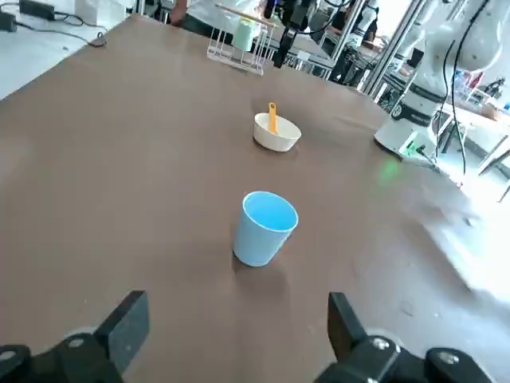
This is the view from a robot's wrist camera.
Prompt: does the blue cup fall within 10 in of gripper tips
Response: Yes

